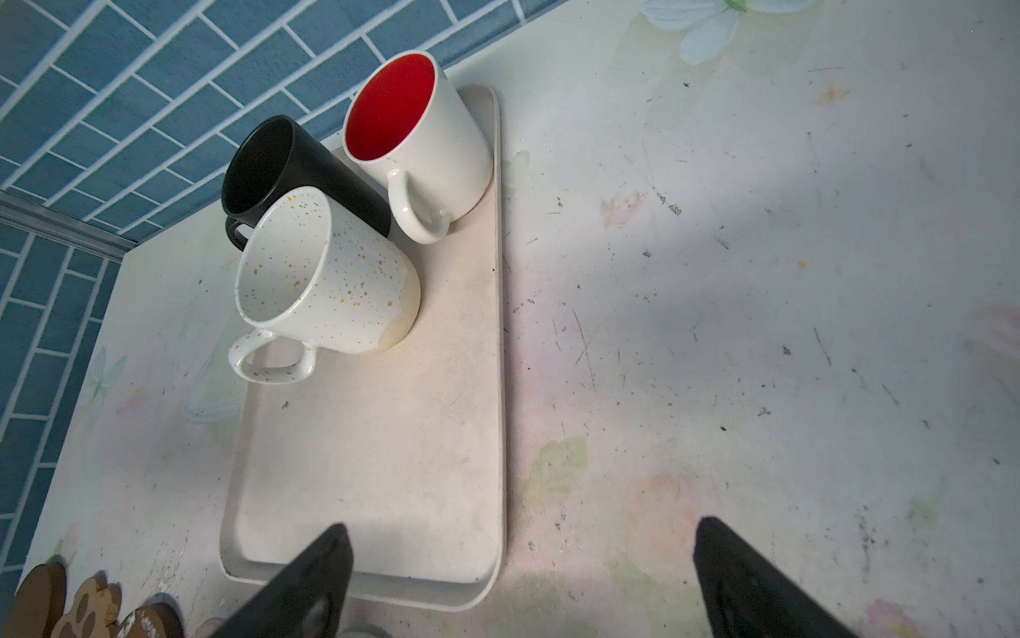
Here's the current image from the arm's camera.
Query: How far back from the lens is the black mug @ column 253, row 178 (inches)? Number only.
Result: 11.4
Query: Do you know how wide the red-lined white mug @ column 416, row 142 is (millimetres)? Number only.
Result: 79
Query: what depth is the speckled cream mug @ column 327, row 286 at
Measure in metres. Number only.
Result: 0.211
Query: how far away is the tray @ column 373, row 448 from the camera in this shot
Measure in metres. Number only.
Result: 0.273
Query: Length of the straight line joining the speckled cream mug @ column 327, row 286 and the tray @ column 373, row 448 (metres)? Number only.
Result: 0.124
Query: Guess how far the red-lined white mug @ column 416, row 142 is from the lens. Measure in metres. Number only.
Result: 0.229
